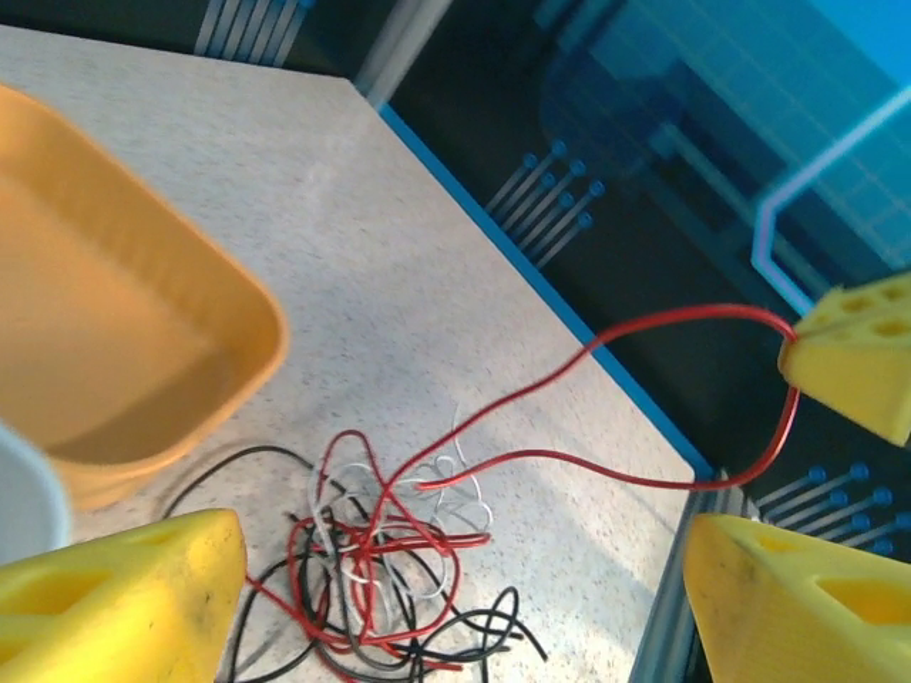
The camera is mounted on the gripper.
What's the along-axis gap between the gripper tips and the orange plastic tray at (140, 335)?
23.4 centimeters

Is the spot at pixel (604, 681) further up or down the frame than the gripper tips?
Down

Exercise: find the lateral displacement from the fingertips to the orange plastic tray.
Left by 20.1 centimeters

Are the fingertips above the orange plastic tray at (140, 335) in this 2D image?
No

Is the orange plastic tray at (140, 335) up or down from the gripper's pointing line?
Down

